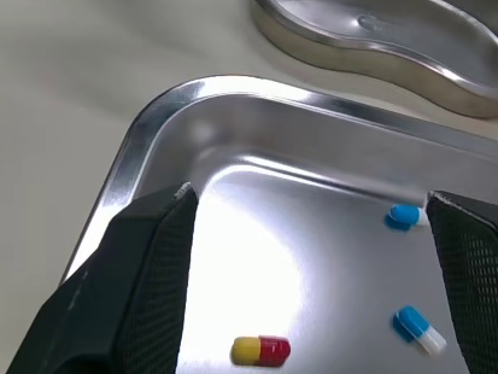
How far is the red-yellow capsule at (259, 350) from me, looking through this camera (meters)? 0.153 m
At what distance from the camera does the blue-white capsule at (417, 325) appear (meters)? 0.174 m
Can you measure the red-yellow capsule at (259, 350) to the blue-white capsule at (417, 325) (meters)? 0.062 m
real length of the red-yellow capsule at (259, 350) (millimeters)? 19 mm
